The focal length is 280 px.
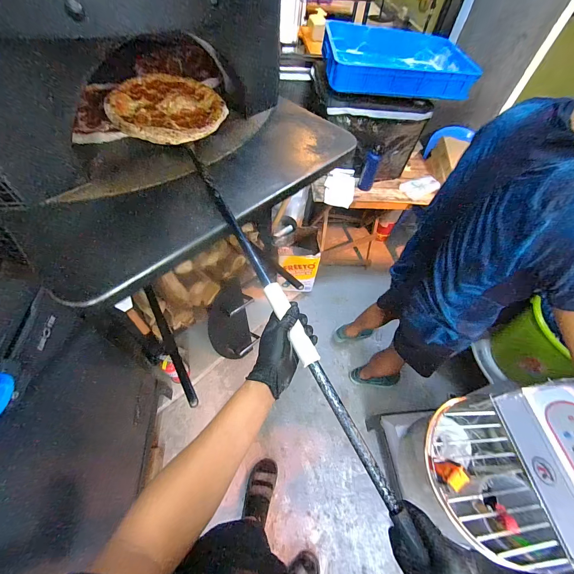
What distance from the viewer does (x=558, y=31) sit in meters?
1.30

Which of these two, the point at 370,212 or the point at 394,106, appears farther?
the point at 370,212

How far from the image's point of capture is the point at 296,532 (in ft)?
3.89

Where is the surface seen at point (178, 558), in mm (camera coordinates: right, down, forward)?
(-125, 315, 328)

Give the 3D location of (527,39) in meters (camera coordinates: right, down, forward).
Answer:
(1.155, -1.186, 1.359)

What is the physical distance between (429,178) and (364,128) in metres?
0.45

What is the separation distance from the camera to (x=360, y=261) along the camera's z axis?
6.734 ft

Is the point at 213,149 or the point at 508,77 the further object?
the point at 508,77

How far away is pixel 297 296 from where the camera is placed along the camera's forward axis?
1873 millimetres

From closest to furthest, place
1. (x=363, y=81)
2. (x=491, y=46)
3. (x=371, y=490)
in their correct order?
(x=363, y=81) → (x=371, y=490) → (x=491, y=46)

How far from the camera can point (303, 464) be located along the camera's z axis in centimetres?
133.3

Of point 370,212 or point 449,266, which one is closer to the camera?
point 449,266

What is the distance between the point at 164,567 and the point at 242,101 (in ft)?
3.23

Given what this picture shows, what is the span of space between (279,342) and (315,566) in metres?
1.26

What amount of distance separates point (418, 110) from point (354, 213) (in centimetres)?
83.2

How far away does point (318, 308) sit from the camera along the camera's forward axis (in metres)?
1.84

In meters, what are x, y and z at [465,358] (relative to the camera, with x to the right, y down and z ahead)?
(0.857, 0.342, 1.358)

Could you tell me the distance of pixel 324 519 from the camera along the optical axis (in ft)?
4.02

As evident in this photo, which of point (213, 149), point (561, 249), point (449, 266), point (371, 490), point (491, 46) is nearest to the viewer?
point (561, 249)

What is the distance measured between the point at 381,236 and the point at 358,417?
127.8 centimetres

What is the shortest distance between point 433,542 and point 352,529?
3.725 feet

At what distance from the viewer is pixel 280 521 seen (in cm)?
121.4

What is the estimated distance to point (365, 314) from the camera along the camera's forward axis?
1.48 metres
